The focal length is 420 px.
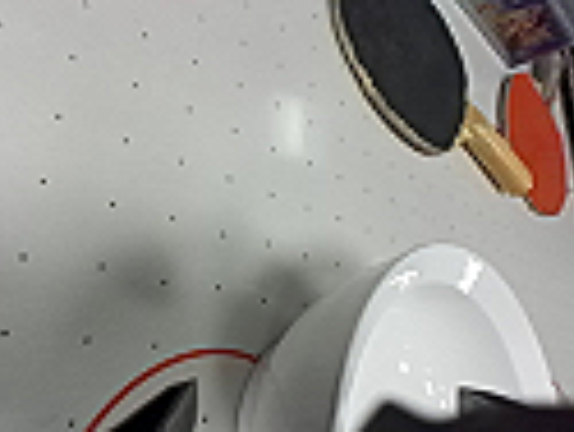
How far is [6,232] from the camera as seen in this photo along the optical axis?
136 mm

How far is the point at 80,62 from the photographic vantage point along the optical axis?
0.167m

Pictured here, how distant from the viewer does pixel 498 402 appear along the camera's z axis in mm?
114

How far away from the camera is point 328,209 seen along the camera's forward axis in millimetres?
256

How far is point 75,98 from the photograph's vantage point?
0.162 m

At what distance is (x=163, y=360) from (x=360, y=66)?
232 millimetres

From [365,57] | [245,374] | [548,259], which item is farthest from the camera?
[548,259]

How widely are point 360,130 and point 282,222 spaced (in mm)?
109

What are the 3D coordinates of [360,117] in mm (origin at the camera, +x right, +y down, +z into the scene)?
(51, -70, 300)

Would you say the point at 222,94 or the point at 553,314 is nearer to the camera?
the point at 222,94

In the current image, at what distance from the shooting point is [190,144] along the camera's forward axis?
7.72 inches

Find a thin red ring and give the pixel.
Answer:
(158,369)

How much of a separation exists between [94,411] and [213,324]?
2.28 inches

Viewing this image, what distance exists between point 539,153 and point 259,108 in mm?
411

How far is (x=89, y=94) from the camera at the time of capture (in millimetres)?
167

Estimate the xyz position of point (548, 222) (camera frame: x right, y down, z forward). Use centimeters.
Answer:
(30.9, 0.8, 52.2)

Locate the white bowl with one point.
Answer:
[420, 346]

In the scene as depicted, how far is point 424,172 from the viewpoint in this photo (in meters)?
0.347

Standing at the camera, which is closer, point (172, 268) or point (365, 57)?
point (172, 268)
